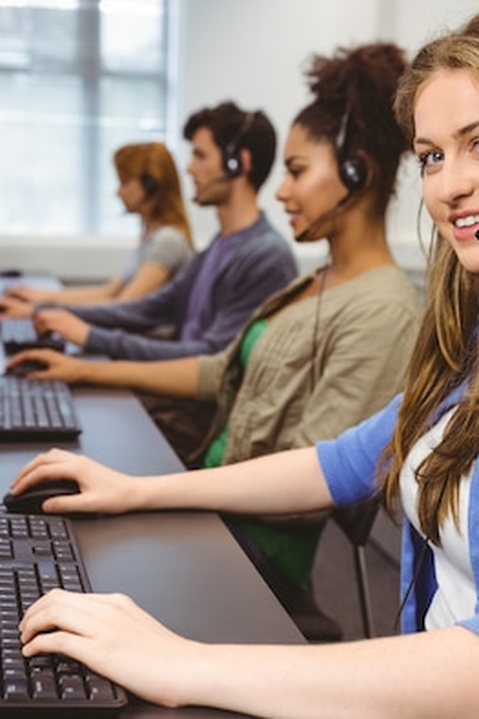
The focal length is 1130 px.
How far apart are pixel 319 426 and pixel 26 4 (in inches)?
146

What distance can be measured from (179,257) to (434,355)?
2.52 m

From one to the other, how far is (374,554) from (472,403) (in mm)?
2350

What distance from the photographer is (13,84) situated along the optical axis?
497 cm

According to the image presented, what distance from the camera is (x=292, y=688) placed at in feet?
2.55

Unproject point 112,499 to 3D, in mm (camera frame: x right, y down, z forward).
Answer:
(-143, 157, 1275)

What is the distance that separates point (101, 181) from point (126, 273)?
51.6 inches

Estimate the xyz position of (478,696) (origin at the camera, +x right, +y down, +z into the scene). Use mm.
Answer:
(161, 227, 756)

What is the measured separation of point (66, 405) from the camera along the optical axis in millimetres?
1854

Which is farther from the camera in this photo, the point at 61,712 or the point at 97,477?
the point at 97,477

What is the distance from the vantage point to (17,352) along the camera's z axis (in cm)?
250

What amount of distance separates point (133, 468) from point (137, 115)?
3.79m

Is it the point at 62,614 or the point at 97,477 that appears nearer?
the point at 62,614

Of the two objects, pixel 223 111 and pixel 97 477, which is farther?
pixel 223 111

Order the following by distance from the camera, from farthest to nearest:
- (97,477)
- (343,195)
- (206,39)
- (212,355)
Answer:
(206,39) > (212,355) > (343,195) > (97,477)

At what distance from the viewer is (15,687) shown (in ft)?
2.58

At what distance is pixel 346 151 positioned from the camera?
1.91 m

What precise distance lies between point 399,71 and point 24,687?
4.68ft

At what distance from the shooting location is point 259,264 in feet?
8.75

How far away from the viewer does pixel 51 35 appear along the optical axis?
4.96 metres

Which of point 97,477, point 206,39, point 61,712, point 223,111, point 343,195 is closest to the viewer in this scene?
point 61,712

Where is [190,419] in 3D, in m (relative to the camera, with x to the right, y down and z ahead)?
(-0.11, 0.14, 2.64)

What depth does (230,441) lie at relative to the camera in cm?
201
